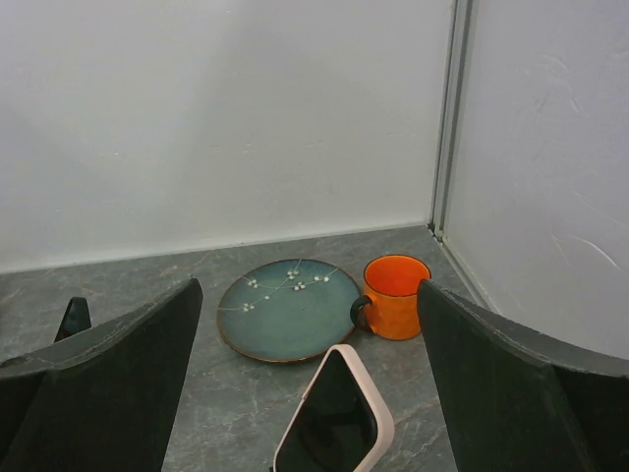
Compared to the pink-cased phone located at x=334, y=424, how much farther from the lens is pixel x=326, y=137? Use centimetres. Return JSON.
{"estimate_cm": 43.0}
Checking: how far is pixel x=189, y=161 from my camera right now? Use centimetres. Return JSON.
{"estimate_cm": 68.2}
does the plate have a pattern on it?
Yes, a branch with small white blossoms.
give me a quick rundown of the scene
Two dark gripper fingers reach over a grey marbled surface with pale walls behind and to the right. Between them are a round teal plate, an orange mug with a dark handle, and a pink-framed device with a dark face. Another dark object is partly hidden behind the left finger.
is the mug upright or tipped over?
The mug is standing upright.
